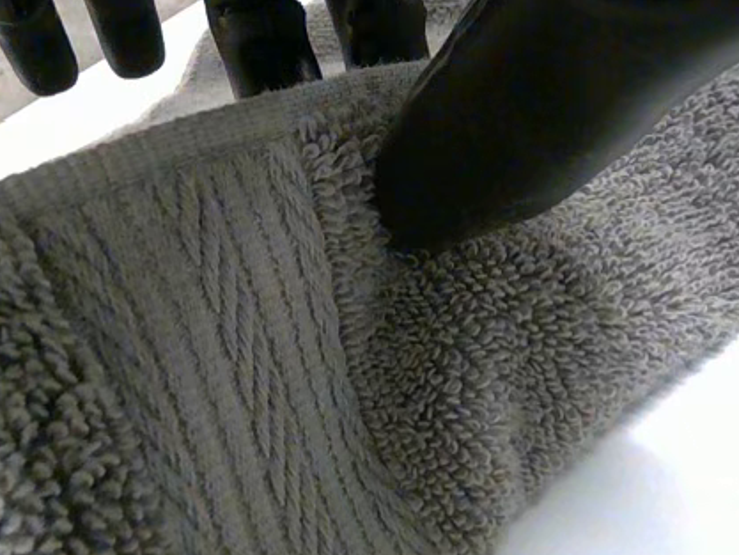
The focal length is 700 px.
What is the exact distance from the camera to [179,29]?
2.237ft

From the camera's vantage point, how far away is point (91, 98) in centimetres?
59.1

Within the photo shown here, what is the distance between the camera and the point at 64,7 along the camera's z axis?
670mm

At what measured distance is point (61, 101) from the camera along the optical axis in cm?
62.0

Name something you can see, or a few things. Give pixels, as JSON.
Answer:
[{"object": "towel", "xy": [213, 422]}]
